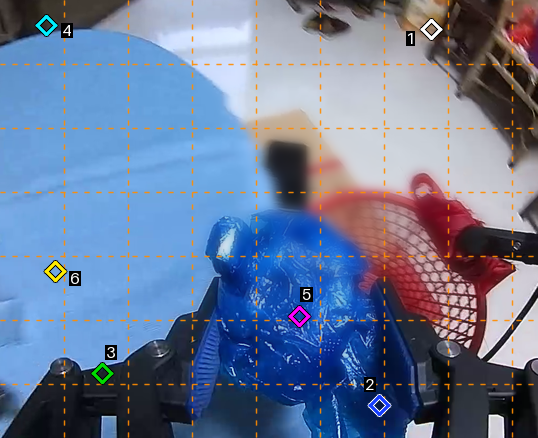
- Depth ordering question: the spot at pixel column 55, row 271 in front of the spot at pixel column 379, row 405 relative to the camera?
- No.
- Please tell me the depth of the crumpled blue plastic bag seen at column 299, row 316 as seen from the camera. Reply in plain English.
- 97mm or so.
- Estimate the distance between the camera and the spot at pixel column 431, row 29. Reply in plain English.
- 1808mm or so.
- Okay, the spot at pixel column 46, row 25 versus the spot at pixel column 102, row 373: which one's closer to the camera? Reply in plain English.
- Closer: the spot at pixel column 102, row 373
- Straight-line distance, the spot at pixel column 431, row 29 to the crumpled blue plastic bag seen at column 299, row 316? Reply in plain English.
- Straight line: 2425mm.
